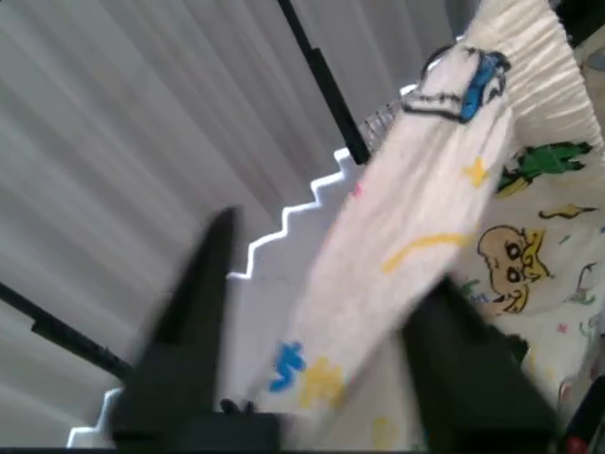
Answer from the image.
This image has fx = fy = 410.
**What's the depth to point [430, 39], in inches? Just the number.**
72.8

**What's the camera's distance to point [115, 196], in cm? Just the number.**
123.9

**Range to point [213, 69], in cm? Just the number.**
129.8

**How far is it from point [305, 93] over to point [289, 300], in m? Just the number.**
0.757

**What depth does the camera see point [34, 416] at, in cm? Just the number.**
128.3

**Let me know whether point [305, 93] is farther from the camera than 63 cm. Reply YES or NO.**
YES

